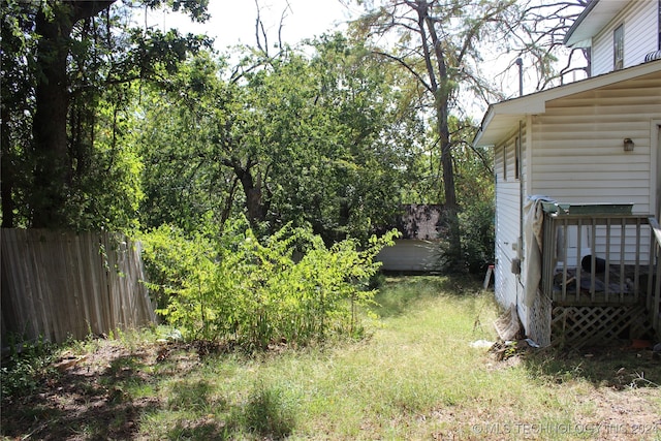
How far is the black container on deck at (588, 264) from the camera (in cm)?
687.9
